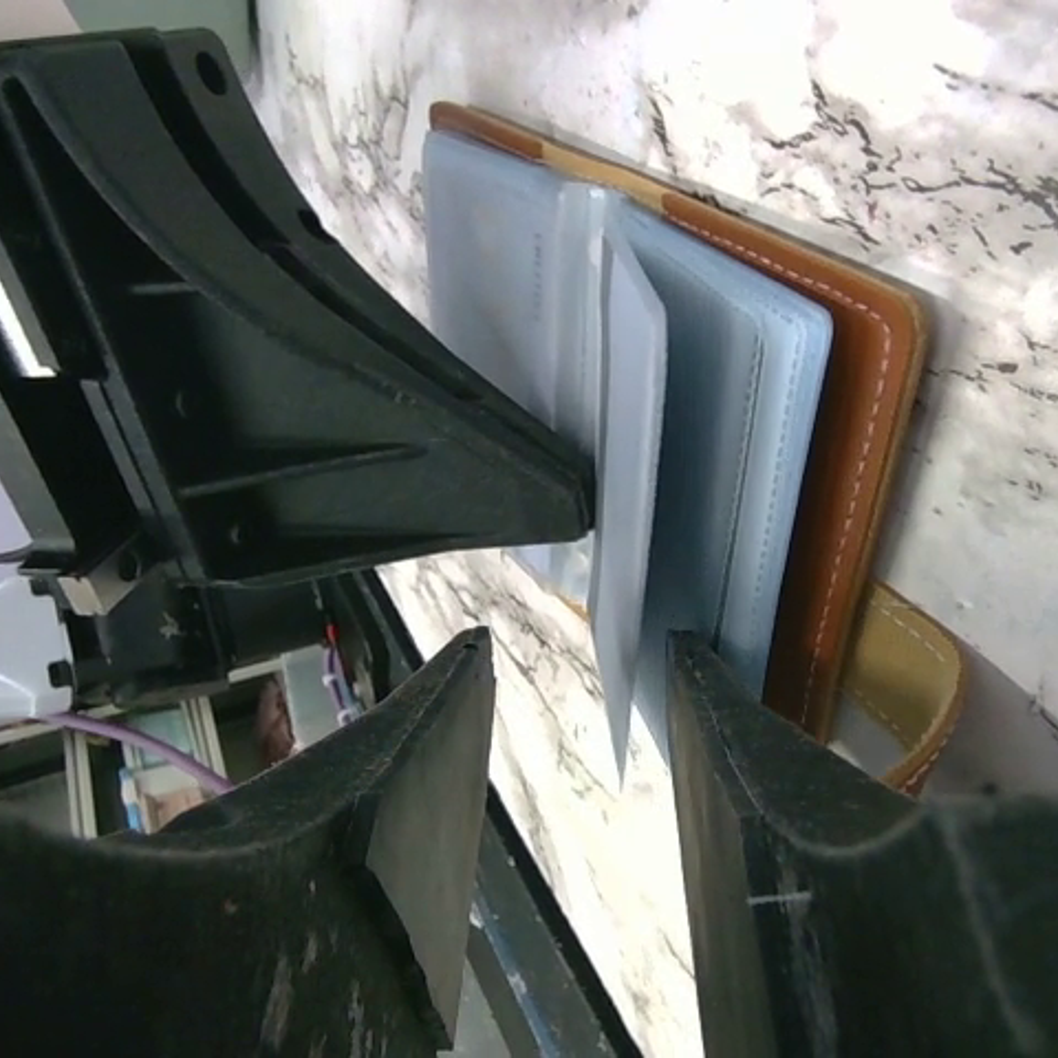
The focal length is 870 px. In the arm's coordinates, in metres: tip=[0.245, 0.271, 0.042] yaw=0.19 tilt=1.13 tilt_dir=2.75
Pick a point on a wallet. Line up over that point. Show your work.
Wallet: pixel (851, 644)
Spot straight below the gripper: (636, 632)
Error right in the picture ≈ 0.035 m
Error up in the picture ≈ 0.008 m
Picture right, in the arm's axes = (cos(yaw), sin(yaw)) = (cos(0.19), sin(0.19)) = (0.982, 0.189)
Picture up, in the arm's axes = (-sin(yaw), cos(yaw)) = (-0.189, 0.982)
Move = error right × picture right + error up × picture up = 0.035 × (0.982, 0.189) + 0.008 × (-0.189, 0.982) = (0.033, 0.014) m
New position = tip + move = (0.245, 0.271) + (0.033, 0.014) = (0.278, 0.285) m
Distance to move = √(0.033² + 0.014²) = 0.036 m
Already lined up (within 0.02 m)? 0.036 ≥ 0.02, so no
